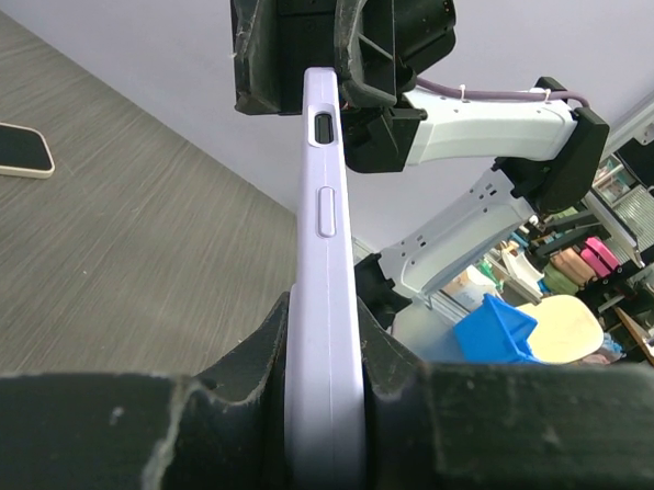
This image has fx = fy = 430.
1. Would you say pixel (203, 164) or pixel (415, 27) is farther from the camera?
Pixel (203, 164).
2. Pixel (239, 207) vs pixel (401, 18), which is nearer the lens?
Pixel (401, 18).
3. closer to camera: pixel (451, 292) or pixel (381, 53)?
Pixel (381, 53).
